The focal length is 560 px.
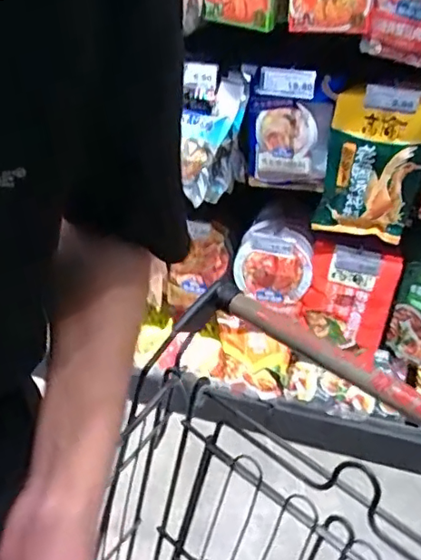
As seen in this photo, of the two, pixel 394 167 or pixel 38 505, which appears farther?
pixel 394 167

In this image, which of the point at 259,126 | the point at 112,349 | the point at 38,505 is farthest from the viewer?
the point at 259,126

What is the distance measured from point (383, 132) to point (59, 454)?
0.913 m

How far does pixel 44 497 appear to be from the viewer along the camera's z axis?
31.9 cm

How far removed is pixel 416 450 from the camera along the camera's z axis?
135.9 centimetres

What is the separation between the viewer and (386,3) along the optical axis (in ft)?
3.192

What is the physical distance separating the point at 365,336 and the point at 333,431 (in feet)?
0.834

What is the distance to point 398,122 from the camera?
1.036 metres

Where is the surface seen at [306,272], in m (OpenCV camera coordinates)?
(0.220, -0.017, 1.303)

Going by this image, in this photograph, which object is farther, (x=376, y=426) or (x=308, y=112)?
(x=376, y=426)

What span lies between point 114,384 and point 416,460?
48.35 inches

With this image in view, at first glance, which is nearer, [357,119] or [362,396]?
[357,119]

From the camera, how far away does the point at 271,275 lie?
4.334ft

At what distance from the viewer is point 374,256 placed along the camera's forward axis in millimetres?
1202

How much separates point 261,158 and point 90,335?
2.972 feet

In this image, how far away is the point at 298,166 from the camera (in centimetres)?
120.0

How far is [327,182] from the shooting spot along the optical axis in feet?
3.872

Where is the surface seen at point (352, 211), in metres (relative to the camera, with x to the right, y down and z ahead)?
(0.289, -0.138, 1.162)

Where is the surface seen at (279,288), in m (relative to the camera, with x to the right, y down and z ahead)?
(0.160, 0.021, 1.323)

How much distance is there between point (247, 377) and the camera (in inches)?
56.87

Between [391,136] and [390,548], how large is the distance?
31.71 inches

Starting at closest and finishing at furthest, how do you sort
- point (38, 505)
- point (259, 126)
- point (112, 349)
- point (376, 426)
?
point (38, 505) → point (112, 349) → point (259, 126) → point (376, 426)

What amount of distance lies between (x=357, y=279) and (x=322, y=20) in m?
0.537
